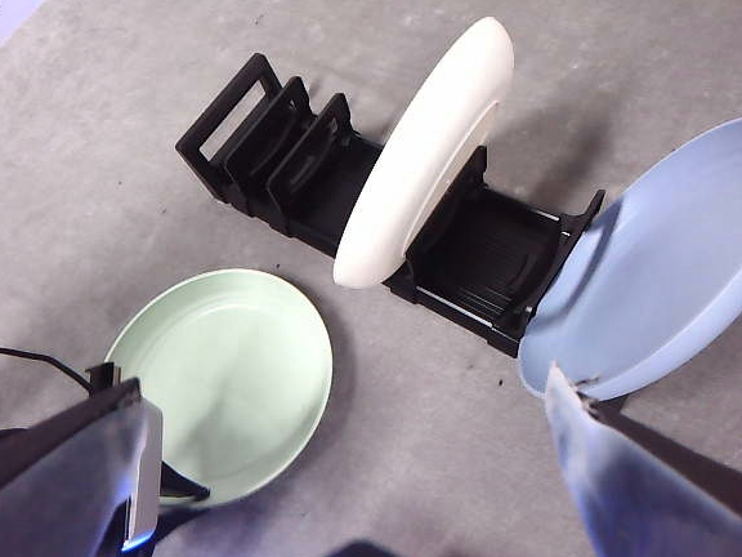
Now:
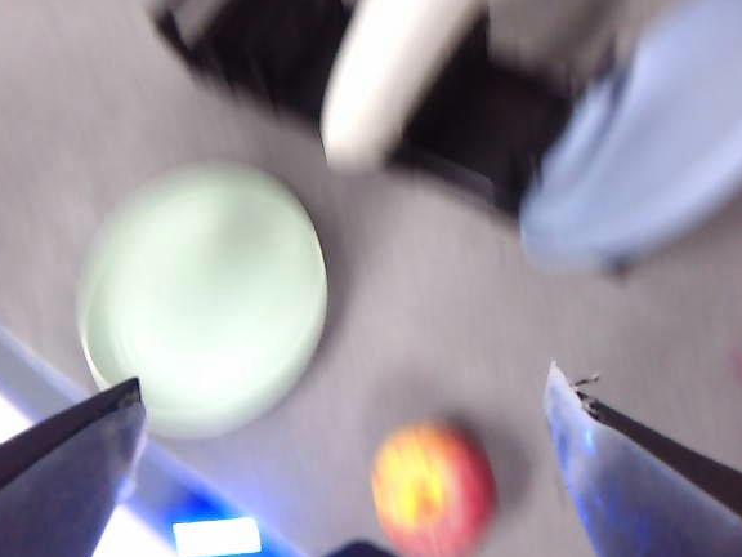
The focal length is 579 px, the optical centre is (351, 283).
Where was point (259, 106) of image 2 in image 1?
[273, 228]
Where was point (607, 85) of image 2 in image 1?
[597, 230]
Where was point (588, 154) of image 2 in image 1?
[580, 290]
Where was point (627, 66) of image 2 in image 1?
[616, 213]
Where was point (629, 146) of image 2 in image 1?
[618, 288]
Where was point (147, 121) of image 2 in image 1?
[167, 237]
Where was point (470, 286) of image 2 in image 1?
[469, 412]
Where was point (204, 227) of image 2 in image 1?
[212, 340]
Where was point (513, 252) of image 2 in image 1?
[510, 380]
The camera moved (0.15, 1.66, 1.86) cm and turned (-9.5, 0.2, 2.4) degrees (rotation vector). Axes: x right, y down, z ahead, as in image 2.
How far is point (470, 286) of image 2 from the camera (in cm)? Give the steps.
Match in image 1: (469, 412)
Lens distortion: small
With the camera's turn undone = (469, 412) rotated by (9.5, -0.2, -2.4) degrees = (468, 309)
Shift in y = 309 - 286 = 23 px
Pixels from centre = 309 - 283 = 26 px
Depth = (focal length * move down - pixels from centre * move ahead) / shift = (579 * 1.66 - 26 * 1.86) / 23 = (961.14 - 48.36) / 23 = 912.78 / 23 = 39.7 cm
